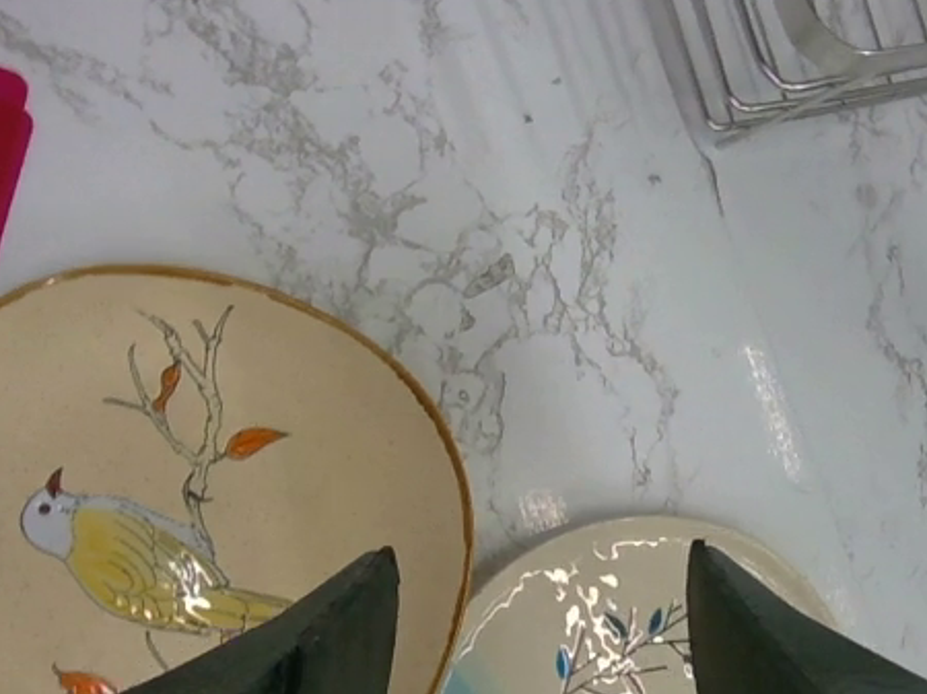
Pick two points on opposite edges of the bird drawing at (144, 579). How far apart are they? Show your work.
Actual span ≈ 3.7 cm
Endpoints: (127, 619), (172, 519)
Apparent span = sqrt((172 - 127)^2 + (619 - 519)^2) = 110 px
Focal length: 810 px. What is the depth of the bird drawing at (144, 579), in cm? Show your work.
Distance from the camera = focal length * actual span / apparent span = 810 * 3.7 / 110 = 27.2 cm
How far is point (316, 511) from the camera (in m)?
0.296
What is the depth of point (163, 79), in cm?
29.9
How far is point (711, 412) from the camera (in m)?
0.357
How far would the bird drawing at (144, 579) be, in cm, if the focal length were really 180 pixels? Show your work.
Distance from the camera = focal length * actual span / apparent span = 180 * 3.7 / 110 = 6.1 cm
